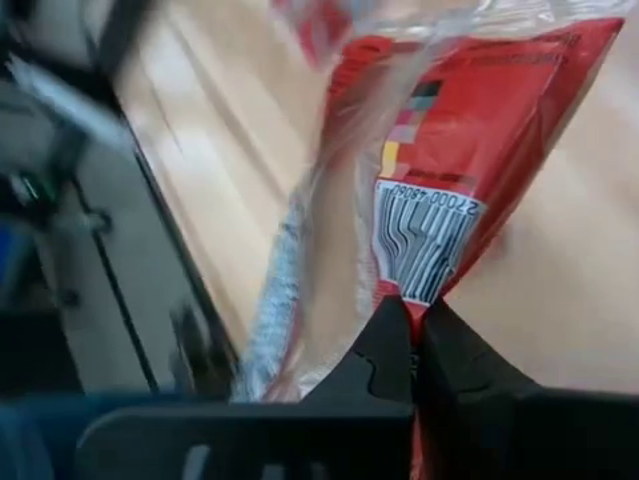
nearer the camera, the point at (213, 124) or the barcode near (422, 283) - The barcode near (422, 283)
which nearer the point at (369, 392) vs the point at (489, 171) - The point at (369, 392)
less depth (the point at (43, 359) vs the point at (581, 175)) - The point at (581, 175)
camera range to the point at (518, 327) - 25.7 cm
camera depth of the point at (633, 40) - 22.3 cm
